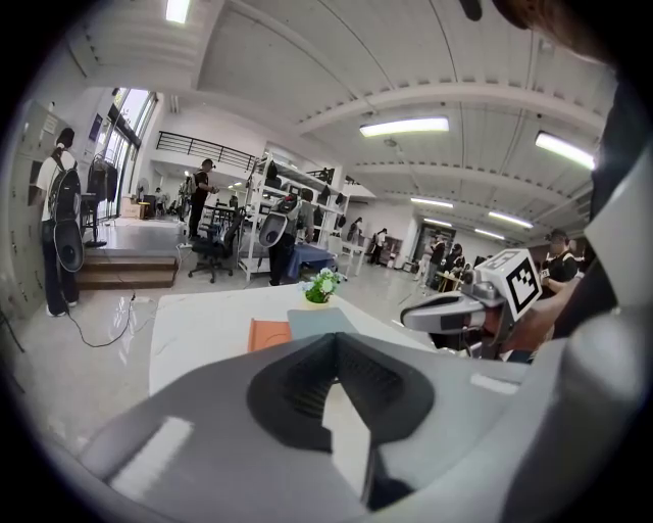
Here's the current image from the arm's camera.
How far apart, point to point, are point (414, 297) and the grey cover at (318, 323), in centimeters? approx. 359.0 cm
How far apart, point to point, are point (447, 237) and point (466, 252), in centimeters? approx. 98.6 cm
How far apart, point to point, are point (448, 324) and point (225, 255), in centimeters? approx. 248.1 cm
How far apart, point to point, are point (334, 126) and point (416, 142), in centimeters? approx. 151.2 cm
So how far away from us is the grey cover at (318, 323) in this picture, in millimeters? approx. 361 mm
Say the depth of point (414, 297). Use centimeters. approx. 325.8 cm
